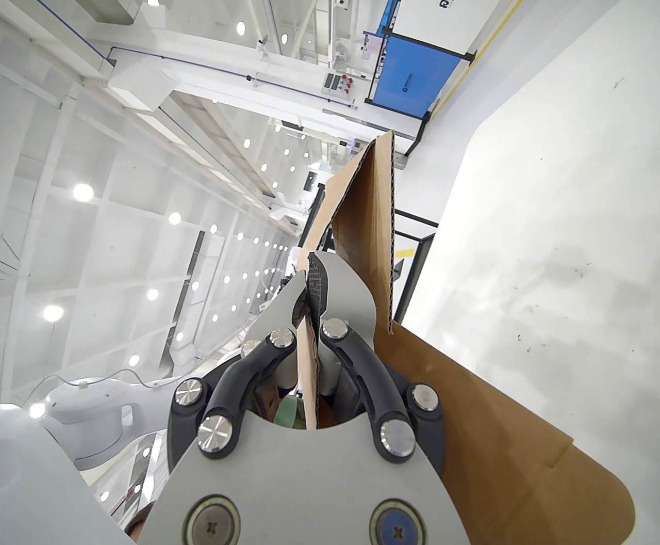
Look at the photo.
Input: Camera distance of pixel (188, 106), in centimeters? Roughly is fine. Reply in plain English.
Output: The range from the camera to pixel (188, 106) is 387 centimeters.
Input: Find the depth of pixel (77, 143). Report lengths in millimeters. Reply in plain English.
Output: The range from the camera to pixel (77, 143) is 2757 millimeters.
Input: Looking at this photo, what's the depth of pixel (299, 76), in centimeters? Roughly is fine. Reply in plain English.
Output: Seen from the camera, pixel (299, 76) lies at a depth of 327 centimeters.
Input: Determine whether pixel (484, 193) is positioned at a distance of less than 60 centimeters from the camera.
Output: Yep
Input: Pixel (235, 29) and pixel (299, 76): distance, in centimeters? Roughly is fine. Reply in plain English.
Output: The distance separating pixel (235, 29) and pixel (299, 76) is roughly 170 centimeters.
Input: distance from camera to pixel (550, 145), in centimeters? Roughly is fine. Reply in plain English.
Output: The distance from the camera to pixel (550, 145) is 31 centimeters.
